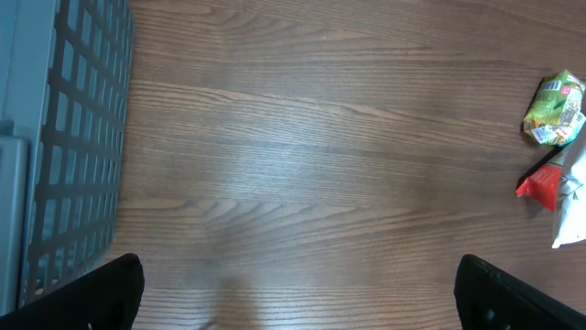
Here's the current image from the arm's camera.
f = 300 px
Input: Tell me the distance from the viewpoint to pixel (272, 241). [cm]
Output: 43.7 cm
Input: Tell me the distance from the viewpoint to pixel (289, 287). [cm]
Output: 43.8 cm
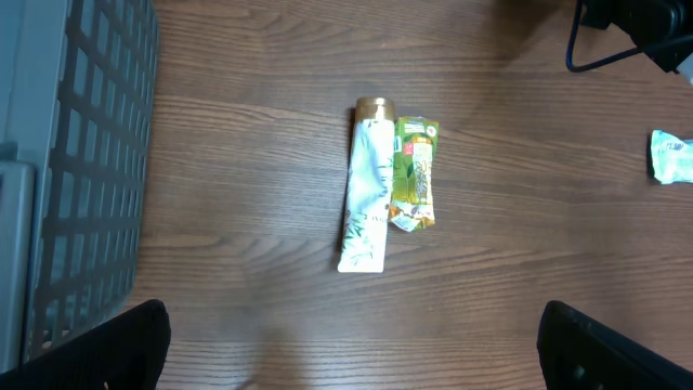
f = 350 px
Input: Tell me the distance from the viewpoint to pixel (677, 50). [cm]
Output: 29.4 cm
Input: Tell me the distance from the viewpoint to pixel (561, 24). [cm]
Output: 54.2 cm
